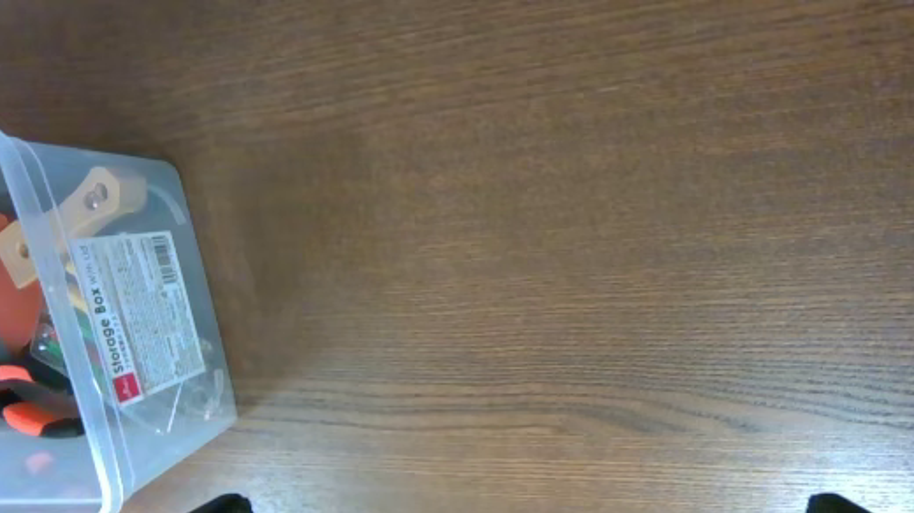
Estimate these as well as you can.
Operator: To keep the wooden handle in the shot while discarding one half, left or right, which half goes?
A. right
B. left
Robot: A
Operator: Would the horizontal pixel coordinate of the centre be smaller than that of the wooden handle?
A. no
B. yes
Robot: A
